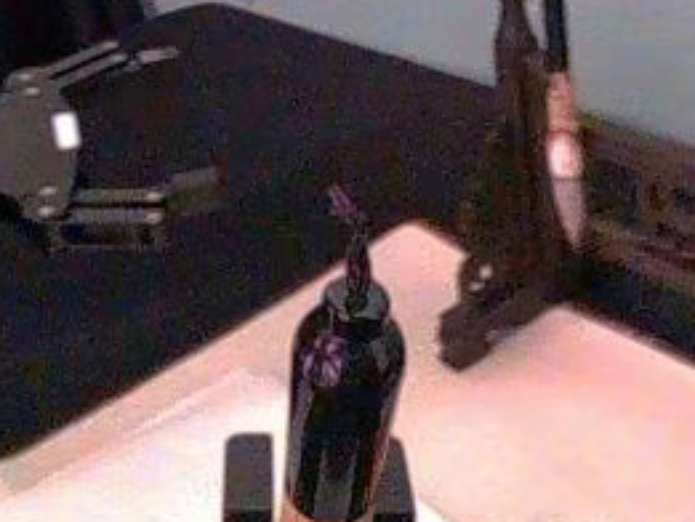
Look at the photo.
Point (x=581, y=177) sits forty-one centimetres from the camera.
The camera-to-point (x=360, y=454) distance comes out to thirteen centimetres.
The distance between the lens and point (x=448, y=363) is forty-seven centimetres.
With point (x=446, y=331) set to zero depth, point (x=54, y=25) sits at fifty-six centimetres.
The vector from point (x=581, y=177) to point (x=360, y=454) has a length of thirty centimetres.
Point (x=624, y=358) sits forty-five centimetres from the camera.
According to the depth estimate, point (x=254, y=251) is fifty-eight centimetres from the camera.
